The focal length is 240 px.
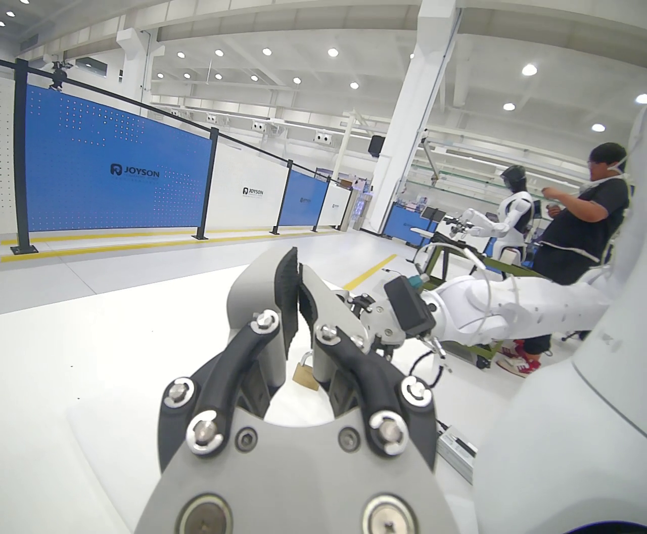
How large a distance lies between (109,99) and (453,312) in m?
2.62

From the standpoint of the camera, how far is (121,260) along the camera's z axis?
1.76 metres

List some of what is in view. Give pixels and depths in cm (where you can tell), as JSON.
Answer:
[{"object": "padlock", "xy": [304, 372], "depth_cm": 39.0}, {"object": "small grey box", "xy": [454, 444]}]

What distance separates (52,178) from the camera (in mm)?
1489

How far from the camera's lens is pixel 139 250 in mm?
1996

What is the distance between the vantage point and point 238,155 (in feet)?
9.12

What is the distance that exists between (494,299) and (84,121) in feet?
7.86

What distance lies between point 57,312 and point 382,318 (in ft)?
1.74

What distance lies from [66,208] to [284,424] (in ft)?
7.30

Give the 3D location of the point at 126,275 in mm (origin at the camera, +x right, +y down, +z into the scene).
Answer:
(-1231, 37, 1618)

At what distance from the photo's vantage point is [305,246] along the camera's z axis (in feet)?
12.35

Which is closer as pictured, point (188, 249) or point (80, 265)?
point (80, 265)

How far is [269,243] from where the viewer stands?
3321mm

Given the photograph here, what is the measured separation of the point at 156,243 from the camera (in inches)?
87.09

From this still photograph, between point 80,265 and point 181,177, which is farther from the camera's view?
point 181,177

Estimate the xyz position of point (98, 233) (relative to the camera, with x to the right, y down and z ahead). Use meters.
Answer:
(-1.671, -0.290, 1.870)

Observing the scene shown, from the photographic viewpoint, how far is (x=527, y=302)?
361 mm

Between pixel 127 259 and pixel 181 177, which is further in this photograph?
pixel 181 177
